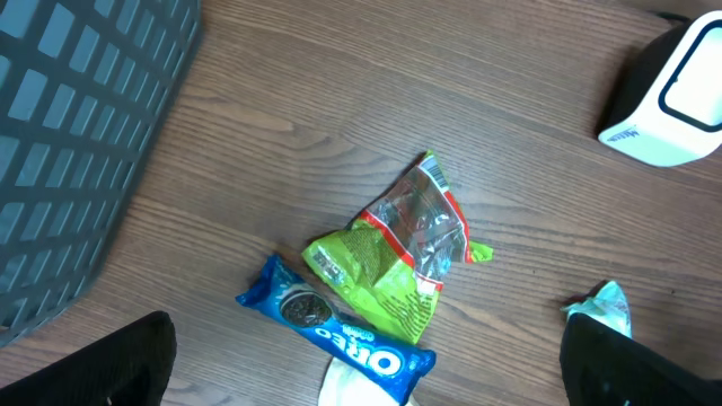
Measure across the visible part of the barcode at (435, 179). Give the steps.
True size ≈ 3.4 cm
Endpoints: (426, 160), (441, 190)
Apparent size = √((441 − 426)² + (190 − 160)²) = 34 px
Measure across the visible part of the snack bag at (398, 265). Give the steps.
True size ≈ 13.9 cm
Endpoints: (350, 304), (463, 214)
Apparent size = √((463 − 350)² + (304 − 214)²) = 144 px
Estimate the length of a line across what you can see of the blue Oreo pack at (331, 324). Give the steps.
True size ≈ 17.7 cm
Endpoints: (260, 280), (418, 378)
Apparent size = √((418 − 260)² + (378 − 280)²) = 186 px
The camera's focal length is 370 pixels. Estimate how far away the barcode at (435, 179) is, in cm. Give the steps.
Depth = focal length × true size / apparent size = 370 × 3.4 / 34 = 37.0 cm
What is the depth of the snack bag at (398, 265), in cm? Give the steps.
Depth = focal length × true size / apparent size = 370 × 13.9 / 144 = 35.7 cm
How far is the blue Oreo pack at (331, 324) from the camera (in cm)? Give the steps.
Depth = focal length × true size / apparent size = 370 × 17.7 / 186 = 35.2 cm
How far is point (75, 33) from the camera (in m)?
0.199
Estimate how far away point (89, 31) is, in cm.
20.9
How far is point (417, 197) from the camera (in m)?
0.345
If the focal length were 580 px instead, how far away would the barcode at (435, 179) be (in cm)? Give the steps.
Depth = focal length × true size / apparent size = 580 × 3.4 / 34 = 58.0 cm
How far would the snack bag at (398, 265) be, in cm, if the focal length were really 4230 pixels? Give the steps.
Depth = focal length × true size / apparent size = 4230 × 13.9 / 144 = 408.3 cm
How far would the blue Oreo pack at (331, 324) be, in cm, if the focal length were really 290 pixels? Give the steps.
Depth = focal length × true size / apparent size = 290 × 17.7 / 186 = 27.6 cm
